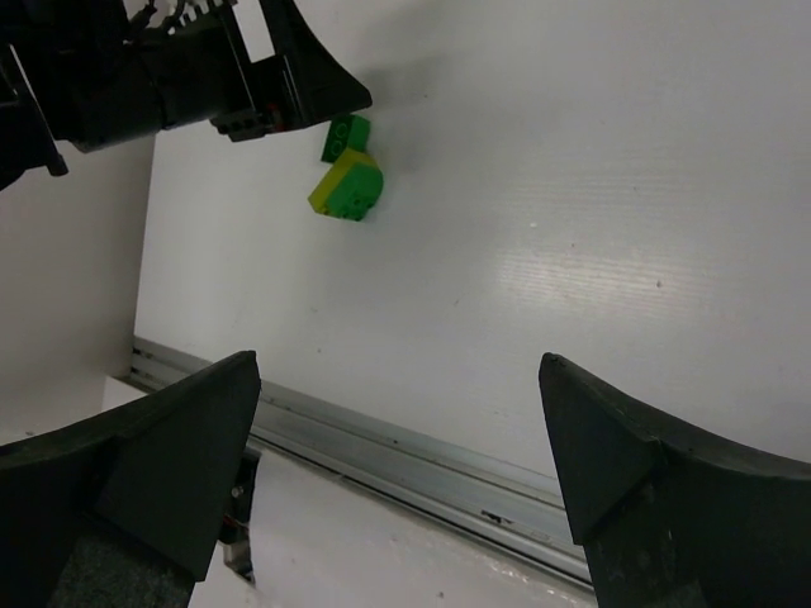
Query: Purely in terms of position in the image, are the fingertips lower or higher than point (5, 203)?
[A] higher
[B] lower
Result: [B] lower
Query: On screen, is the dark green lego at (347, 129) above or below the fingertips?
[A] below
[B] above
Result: [B] above
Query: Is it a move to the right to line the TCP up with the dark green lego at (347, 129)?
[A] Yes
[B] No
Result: [B] No
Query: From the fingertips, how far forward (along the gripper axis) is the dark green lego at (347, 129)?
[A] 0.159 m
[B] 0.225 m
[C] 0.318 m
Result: [C] 0.318 m
